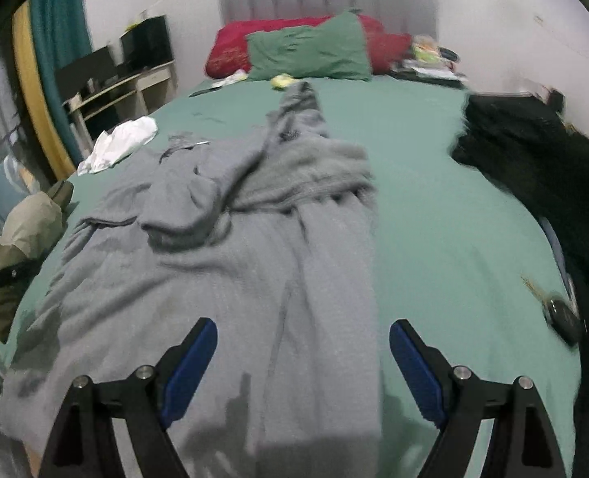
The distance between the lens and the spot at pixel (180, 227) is 26 centimetres.
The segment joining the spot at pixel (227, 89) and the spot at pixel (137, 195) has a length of 92 centimetres.
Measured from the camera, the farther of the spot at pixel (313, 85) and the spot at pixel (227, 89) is the spot at pixel (227, 89).
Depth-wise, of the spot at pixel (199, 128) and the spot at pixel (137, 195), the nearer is the spot at pixel (137, 195).
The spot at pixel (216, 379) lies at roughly 16 centimetres from the camera.
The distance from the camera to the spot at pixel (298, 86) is 38 centimetres.
